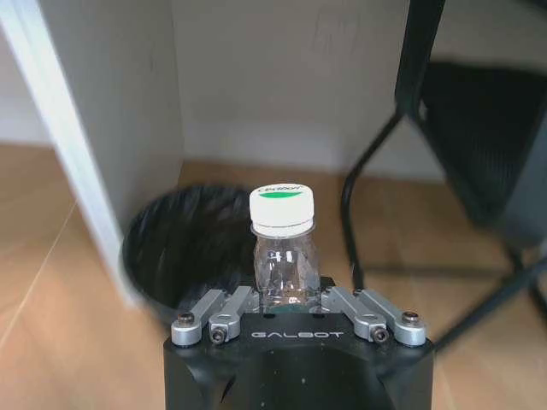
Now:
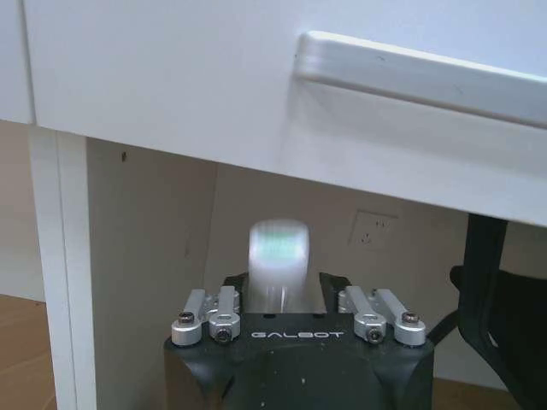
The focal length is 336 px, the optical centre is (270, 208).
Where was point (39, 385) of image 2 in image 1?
[57, 202]
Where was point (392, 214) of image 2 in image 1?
[354, 11]
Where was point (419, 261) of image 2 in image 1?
[380, 61]
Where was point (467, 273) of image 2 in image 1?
[407, 47]
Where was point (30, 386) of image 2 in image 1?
[50, 203]
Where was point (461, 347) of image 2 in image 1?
[416, 143]
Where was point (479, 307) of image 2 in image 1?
[415, 77]
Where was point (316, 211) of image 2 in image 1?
[277, 14]
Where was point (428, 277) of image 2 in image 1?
[389, 77]
